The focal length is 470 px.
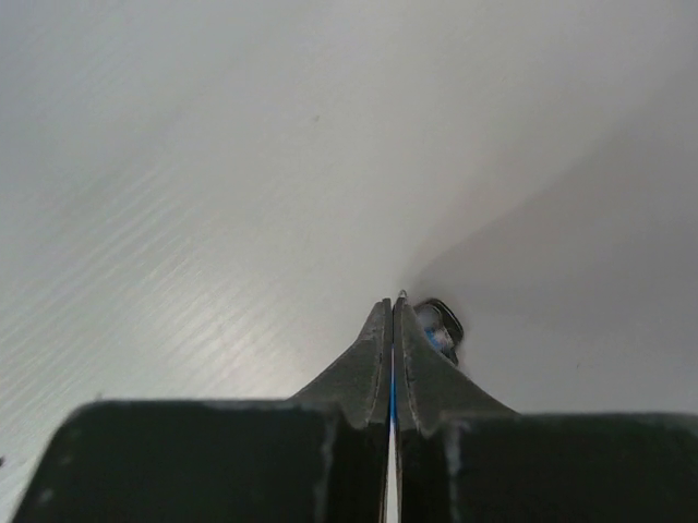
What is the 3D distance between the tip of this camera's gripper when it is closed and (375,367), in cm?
5.7

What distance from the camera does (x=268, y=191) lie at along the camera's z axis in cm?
16.9

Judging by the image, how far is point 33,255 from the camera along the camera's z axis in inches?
7.38

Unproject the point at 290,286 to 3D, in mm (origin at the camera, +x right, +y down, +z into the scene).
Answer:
(-20, 9, 170)

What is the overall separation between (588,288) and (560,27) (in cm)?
8.7

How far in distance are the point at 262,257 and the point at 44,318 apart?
8.9cm

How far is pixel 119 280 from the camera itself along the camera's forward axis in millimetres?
182

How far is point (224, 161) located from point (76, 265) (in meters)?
0.069

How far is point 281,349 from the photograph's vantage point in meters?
0.173

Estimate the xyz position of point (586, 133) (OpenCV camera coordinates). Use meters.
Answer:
(0.079, -0.043, 0.148)

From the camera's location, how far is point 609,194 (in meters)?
0.149

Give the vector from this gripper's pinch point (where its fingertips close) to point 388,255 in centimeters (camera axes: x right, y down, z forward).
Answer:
(0.0, -1.9, 1.5)

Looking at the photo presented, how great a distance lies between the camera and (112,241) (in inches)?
7.13

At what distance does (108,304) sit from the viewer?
18.4 cm

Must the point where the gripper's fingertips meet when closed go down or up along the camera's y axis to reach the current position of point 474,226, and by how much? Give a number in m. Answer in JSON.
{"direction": "up", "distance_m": 0.029}

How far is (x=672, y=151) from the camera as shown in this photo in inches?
5.67

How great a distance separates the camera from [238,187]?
0.171 m

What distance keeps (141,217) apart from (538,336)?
0.485 ft

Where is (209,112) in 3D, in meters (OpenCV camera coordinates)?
(-0.048, -0.052, 0.171)

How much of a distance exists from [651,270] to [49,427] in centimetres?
22.9

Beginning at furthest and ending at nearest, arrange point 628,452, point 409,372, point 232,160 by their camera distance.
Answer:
1. point 232,160
2. point 409,372
3. point 628,452

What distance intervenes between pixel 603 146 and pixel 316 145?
0.318ft

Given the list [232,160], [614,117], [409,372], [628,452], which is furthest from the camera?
[232,160]

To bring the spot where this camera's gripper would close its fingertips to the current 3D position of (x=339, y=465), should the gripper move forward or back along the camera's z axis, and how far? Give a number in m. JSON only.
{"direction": "back", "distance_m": 0.111}

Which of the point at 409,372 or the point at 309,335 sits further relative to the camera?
the point at 309,335

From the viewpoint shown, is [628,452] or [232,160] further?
[232,160]

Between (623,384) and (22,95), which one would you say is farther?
(22,95)
